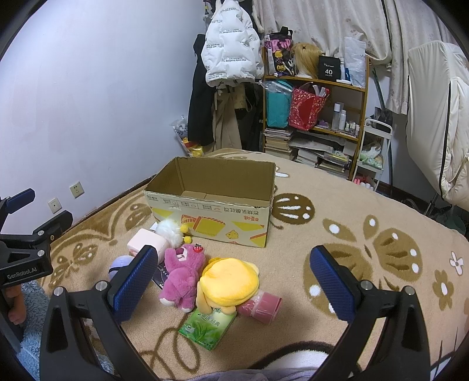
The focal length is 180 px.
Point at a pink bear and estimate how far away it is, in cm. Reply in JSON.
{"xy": [184, 262], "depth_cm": 26.1}
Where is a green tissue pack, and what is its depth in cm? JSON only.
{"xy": [205, 330], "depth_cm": 19.3}
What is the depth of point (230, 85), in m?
1.034
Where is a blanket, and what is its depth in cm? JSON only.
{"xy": [302, 326], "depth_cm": 20.7}
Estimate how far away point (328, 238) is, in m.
0.340
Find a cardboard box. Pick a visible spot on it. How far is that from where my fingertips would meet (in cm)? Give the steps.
Where the fingertips would meet: at (235, 244), depth ≈ 12.9 cm
Cardboard box: at (225, 187), depth ≈ 44.6 cm
Forward = object depth - fingertip depth = 44.6 - 12.9 = 31.7 cm
Right of the fingertips ≈ -2.3 cm
Down from the fingertips ≈ -5.5 cm
Straight-line distance = √(forward² + right² + down²) = √(31.7² + (-2.3)² + (-5.5)²) = 32.3 cm
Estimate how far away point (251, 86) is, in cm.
119.6
